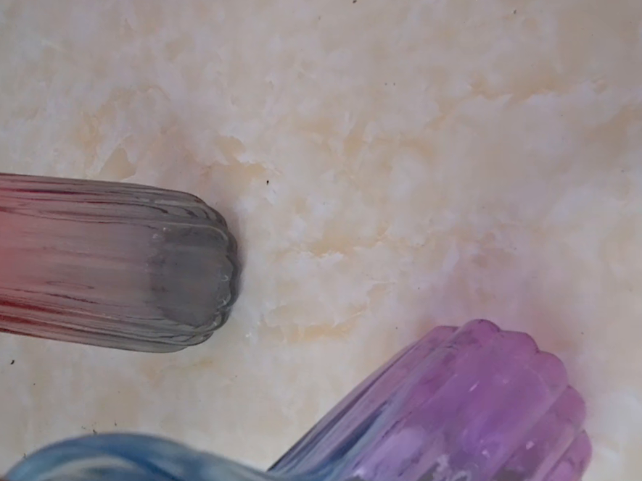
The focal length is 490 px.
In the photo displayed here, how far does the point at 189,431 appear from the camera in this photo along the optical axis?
1.175 ft

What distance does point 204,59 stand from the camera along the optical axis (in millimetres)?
389

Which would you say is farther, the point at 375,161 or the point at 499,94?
the point at 375,161

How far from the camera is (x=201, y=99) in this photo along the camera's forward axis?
387 millimetres

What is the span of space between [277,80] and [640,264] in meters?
0.251

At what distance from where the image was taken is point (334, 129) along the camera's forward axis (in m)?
0.324

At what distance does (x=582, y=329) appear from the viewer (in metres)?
0.232

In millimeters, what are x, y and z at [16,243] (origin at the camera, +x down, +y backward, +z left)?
(4, -240, 134)

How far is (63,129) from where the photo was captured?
1.531 ft

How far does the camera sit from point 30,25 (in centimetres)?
50.5

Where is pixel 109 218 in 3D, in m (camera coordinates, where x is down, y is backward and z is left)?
(-0.008, -0.277, 0.108)

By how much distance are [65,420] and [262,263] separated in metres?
0.235

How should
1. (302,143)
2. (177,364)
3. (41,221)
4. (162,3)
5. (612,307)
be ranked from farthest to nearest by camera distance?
(162,3)
(177,364)
(302,143)
(41,221)
(612,307)

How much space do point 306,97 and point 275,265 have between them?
105 mm

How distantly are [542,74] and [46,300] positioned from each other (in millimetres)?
273

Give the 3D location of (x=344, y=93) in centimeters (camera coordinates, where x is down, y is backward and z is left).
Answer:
(-8.4, -32.3, -1.8)

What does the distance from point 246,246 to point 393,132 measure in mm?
125

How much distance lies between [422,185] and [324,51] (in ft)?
0.363

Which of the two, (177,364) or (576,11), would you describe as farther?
(177,364)

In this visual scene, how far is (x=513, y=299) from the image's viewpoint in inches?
9.91

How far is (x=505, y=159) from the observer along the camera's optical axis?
0.868ft

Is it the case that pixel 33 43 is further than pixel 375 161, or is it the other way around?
pixel 33 43

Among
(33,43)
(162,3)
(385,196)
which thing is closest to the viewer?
(385,196)
